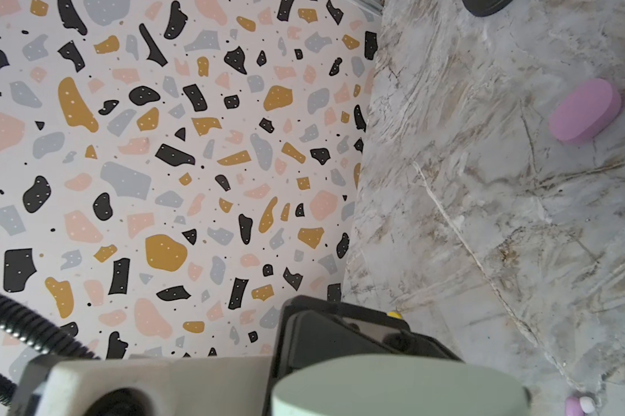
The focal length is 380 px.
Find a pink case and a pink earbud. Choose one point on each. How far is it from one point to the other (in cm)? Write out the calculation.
Pink case: at (585, 110), depth ~ 34.6 cm
Pink earbud: at (576, 410), depth ~ 32.1 cm
Gap in the image plane ~ 24.7 cm
Depth gap = 34.6 - 32.1 = 2.5 cm
Total distance = sqrt(gap in the image plane**2 + depth gap**2) = sqrt(24.7**2 + 2.5**2) = 24.8 cm
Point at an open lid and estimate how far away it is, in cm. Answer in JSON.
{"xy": [396, 407], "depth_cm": 6.6}
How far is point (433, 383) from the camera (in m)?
0.07
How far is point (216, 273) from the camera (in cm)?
65.4
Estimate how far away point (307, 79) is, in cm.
73.1
